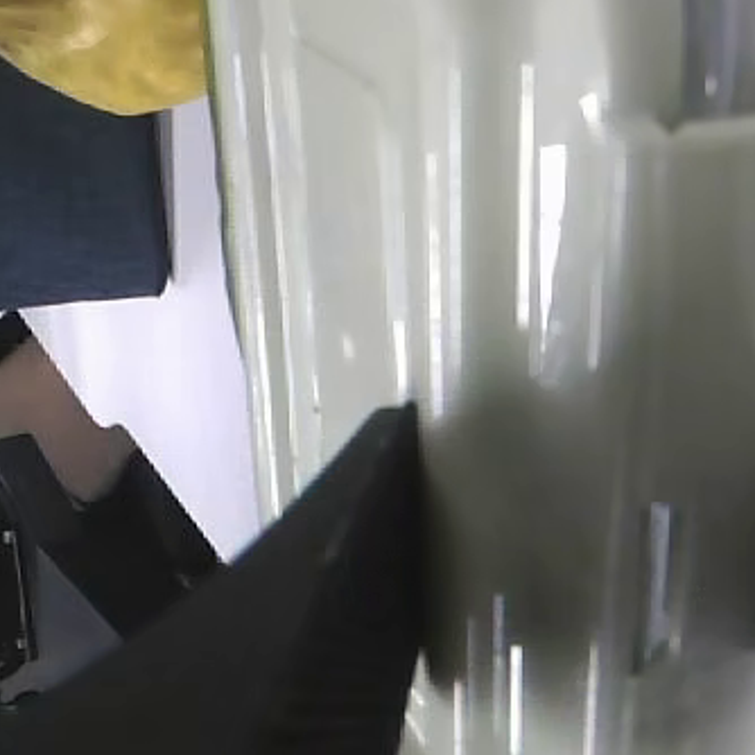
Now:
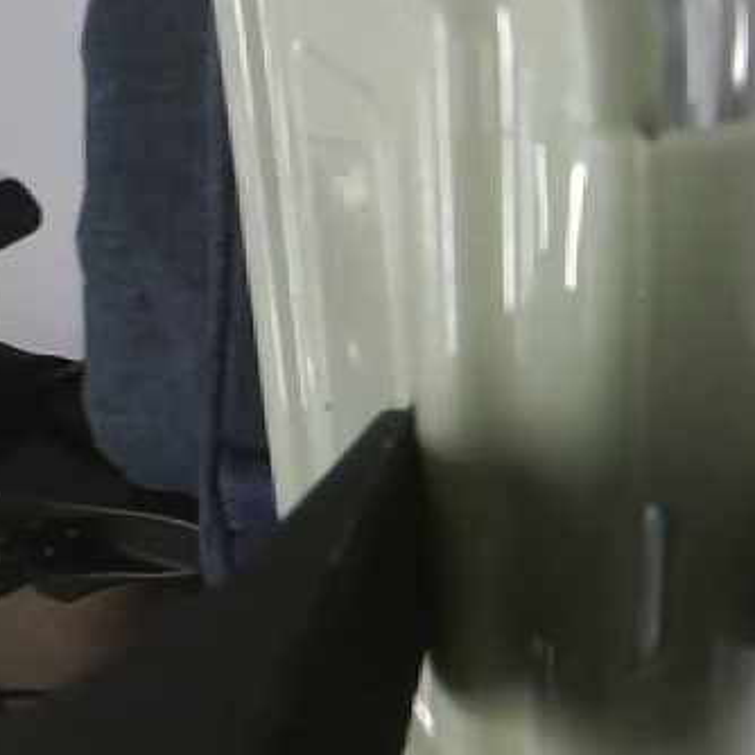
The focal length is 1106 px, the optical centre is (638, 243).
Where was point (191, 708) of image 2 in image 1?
on the gripper
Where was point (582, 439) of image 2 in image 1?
moved
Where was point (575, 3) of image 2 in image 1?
moved
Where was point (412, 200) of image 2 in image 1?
moved
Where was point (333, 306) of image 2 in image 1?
moved
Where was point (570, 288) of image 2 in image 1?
moved
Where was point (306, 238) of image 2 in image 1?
moved
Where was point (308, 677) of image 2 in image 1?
on the gripper
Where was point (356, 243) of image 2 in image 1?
moved
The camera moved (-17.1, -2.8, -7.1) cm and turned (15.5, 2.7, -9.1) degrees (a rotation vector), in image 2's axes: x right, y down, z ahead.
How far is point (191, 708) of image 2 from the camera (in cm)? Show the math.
In image 1: it moves with the camera, so can't triangulate
Depth ≈ 6.7 cm
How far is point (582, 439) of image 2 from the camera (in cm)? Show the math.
In image 1: it moved, so can't triangulate
Depth ≈ 9.4 cm
